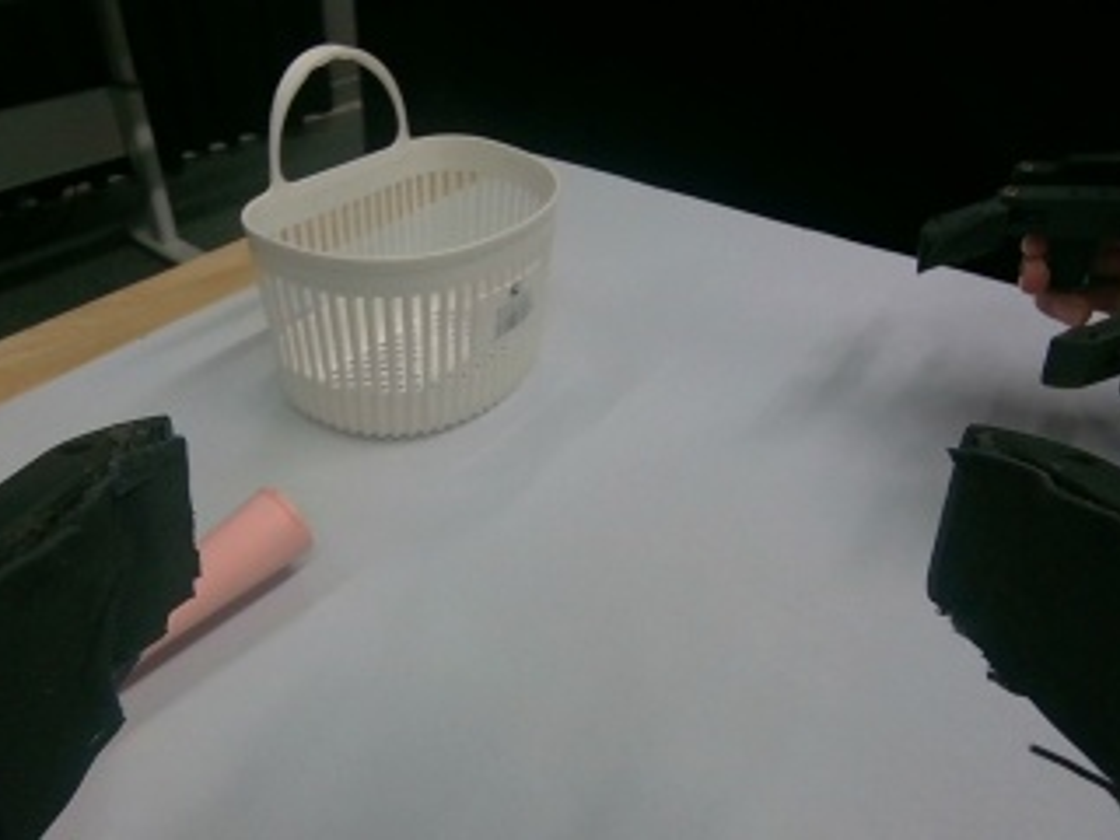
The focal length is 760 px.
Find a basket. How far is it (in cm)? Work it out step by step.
Location: (446, 341)
Edge pixels: (247, 210), (543, 294)
Size in the image = √((543 - 247)² + (294 - 210)²) = 308 px
Real size ≈ 14.4 cm
Depth = focal length · real size / size in the image = 760 · 14.4 / 308 = 35.5 cm
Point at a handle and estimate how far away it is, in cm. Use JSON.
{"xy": [323, 54], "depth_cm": 34.9}
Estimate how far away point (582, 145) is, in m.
0.852
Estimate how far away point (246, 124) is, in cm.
224.8
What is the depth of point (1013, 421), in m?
0.396
